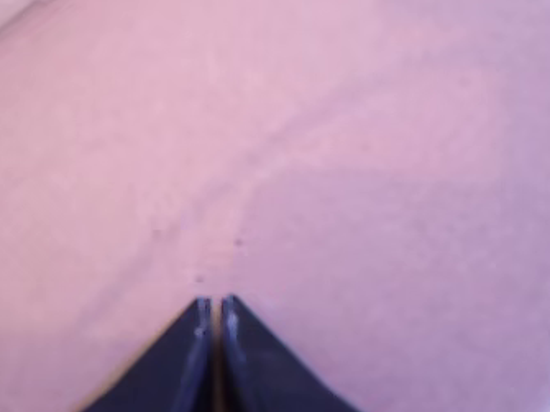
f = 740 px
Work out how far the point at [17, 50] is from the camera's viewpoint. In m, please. 0.223
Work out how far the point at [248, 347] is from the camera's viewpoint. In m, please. 0.110
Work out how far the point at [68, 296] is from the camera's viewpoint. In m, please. 0.193
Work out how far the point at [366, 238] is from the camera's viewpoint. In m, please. 0.203
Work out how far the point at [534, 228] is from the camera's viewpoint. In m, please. 0.207
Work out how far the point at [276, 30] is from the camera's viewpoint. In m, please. 0.232
